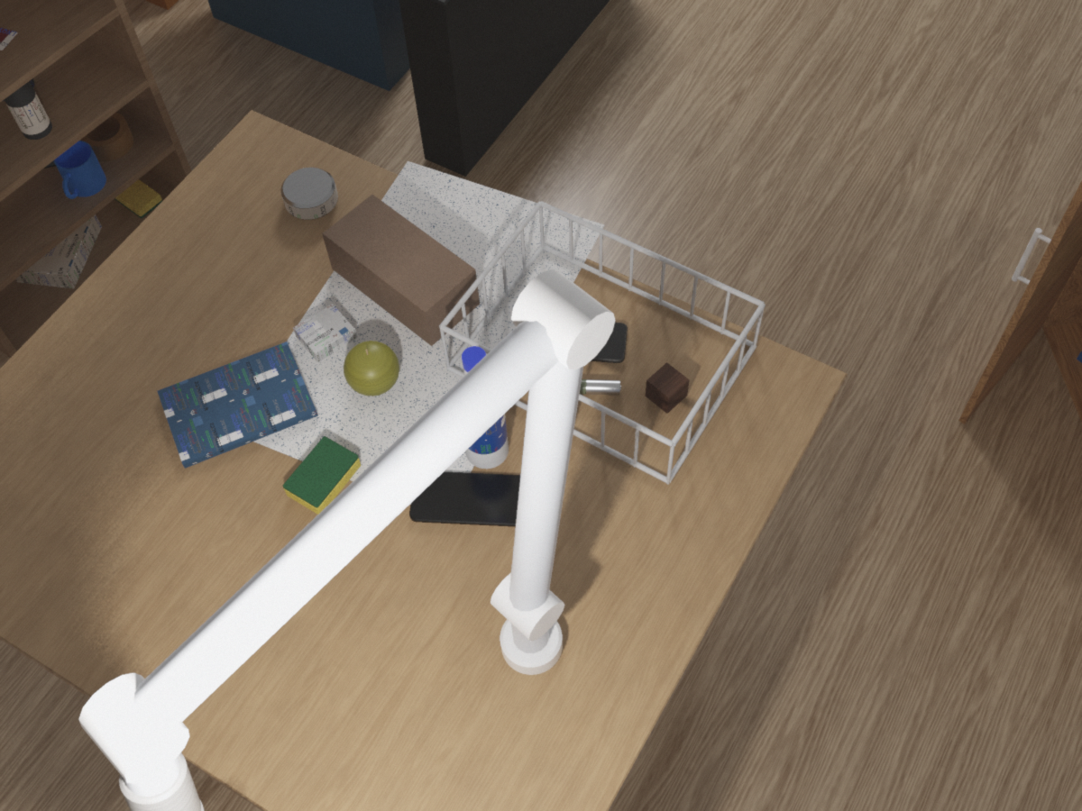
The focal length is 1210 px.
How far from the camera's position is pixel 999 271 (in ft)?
8.838

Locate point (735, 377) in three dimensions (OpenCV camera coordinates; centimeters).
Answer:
(27.4, -4.0, 170.5)

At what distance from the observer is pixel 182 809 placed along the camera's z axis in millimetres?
1026

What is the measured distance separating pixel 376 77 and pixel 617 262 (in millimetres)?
821

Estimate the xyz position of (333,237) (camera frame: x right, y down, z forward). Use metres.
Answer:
(-0.303, -0.245, 1.762)

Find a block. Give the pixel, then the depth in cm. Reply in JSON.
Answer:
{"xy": [666, 387], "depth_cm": 166.0}

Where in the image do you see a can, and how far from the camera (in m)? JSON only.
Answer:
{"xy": [309, 193], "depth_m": 1.876}

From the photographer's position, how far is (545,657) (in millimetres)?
1471

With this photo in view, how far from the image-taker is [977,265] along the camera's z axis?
2705 mm

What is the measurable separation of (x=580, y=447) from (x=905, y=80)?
5.967ft

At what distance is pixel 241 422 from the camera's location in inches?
66.53

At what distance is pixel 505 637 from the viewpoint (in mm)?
1486

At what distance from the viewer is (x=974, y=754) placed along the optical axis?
2139 millimetres

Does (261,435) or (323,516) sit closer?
(323,516)

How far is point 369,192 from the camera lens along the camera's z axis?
75.59 inches

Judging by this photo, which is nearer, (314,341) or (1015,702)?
(314,341)

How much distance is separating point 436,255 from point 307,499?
401 mm

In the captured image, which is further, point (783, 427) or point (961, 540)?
point (961, 540)

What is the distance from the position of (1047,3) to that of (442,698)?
2610 mm
